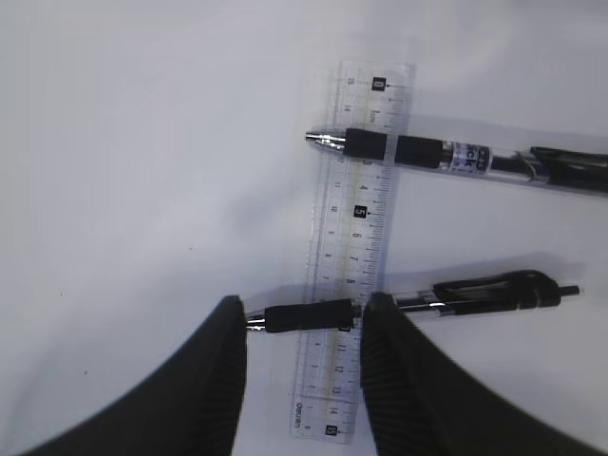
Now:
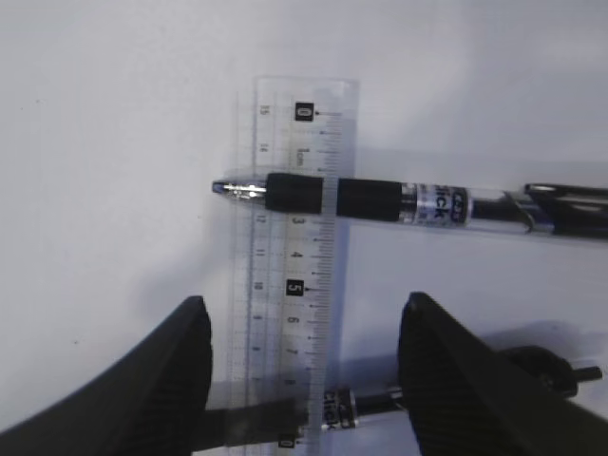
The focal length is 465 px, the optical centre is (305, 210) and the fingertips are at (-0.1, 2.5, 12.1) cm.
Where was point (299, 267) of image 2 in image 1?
[365, 196]
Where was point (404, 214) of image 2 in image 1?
[442, 163]
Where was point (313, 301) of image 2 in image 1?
[373, 222]
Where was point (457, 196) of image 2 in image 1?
[482, 151]
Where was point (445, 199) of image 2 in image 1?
[473, 153]
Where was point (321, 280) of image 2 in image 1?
[380, 207]
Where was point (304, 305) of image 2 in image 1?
[366, 225]
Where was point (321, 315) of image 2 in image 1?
[377, 233]
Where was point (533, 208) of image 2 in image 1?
[536, 163]
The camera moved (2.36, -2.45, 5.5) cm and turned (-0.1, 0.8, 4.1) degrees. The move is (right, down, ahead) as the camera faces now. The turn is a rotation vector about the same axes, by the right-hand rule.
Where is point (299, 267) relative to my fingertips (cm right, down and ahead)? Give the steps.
Same point in image 1: (365, 196)
Lens distortion: small
With the camera's turn undone = (365, 196) rotated by (0.1, -0.8, -4.1) degrees = (357, 191)
Disparity in y = 191 - 267 = -76 px
Pixels from centre = 191 - 210 = -19 px
Depth = (focal length * move down - pixels from centre * move ahead) / disparity = (465 * (-2.45) - (-19) * 5.5) / (-76) = (-1139.25 - (-104.5)) / (-76) = -1034.75 / (-76) = 13.6 cm
Right of the camera = (x - centre x) * depth / focal length = (299 - 305) * 13.6 / 465 = -0.2 cm
Down from the camera = (y - centre y) * depth / focal length = (267 - 210) * 13.6 / 465 = 1.7 cm
Offset = (right, down, depth) - fingertips = (-0.2, 1.7, 13.6) - (-0.1, 2.5, 12.1) = (-0.1, -0.8, 1.5) cm
Between the fingers? no
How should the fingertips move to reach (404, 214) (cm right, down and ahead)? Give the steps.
Same point in image 1: (442, 163)
Lens distortion: small
With the camera's turn undone = (442, 163) rotated by (0.1, -0.8, -4.1) degrees = (431, 153)
Disparity in y = 153 - 214 = -61 px
Pixels from centre = 153 - 210 = -57 px
Depth = (focal length * move down - pixels from centre * move ahead) / disparity = (465 * (-2.45) - (-57) * 5.5) / (-61) = (-1139.25 - (-313.5)) / (-61) = -825.75 / (-61) = 13.5 cm
Right of the camera = (x - centre x) * depth / focal length = (404 - 305) * 13.5 / 465 = 2.9 cm
Down from the camera = (y - centre y) * depth / focal length = (214 - 210) * 13.5 / 465 = 0.1 cm
Offset = (right, down, depth) - fingertips = (2.9, 0.1, 13.5) - (-0.1, 2.5, 12.1) = (3.0, -2.4, 1.4) cm
Between the fingers? no
